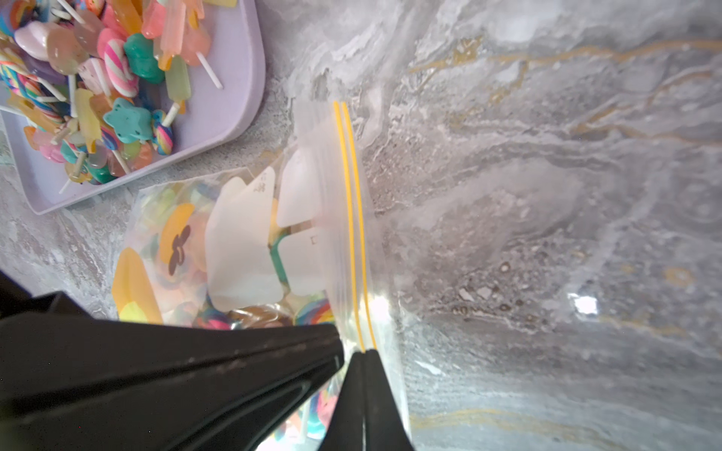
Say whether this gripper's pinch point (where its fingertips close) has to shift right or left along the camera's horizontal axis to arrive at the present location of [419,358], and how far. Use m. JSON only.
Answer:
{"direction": "right", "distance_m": 0.027}

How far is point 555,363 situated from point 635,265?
0.136 feet

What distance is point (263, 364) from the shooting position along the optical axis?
0.067 meters

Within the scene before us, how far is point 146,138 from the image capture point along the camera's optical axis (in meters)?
0.161

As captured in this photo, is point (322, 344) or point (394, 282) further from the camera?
point (394, 282)

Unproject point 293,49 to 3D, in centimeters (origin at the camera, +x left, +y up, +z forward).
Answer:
(3.2, 7.7, 12.1)

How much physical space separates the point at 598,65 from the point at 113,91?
236 millimetres

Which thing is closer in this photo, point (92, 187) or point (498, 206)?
point (498, 206)

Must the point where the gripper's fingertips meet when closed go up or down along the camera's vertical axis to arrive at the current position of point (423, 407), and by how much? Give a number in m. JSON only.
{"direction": "down", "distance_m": 0.033}

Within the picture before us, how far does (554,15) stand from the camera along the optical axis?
7.9 cm

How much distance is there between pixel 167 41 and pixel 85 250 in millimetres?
270

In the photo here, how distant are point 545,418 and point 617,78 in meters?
0.114

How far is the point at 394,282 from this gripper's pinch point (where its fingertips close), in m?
0.036

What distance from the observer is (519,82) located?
0.280 ft

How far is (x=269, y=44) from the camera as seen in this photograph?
0.127 metres

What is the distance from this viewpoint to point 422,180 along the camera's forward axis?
105mm

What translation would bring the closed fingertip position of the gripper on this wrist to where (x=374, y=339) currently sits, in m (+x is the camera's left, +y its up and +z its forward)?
(-0.005, 0.002, 0.016)

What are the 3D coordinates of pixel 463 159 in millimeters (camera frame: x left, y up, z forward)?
(-39, 22, 97)

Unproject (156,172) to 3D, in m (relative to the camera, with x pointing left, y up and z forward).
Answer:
(0.153, 0.034, 0.189)

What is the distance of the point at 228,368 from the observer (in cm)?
6.4

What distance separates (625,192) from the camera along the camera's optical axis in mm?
78

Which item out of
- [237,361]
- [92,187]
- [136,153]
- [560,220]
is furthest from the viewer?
[92,187]

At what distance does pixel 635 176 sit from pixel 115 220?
0.346 m

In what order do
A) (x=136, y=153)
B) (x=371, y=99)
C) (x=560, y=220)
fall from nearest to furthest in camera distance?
1. (x=560, y=220)
2. (x=371, y=99)
3. (x=136, y=153)

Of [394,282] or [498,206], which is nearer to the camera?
[498,206]

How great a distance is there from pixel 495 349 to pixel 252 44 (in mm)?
161

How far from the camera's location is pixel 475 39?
0.291 ft
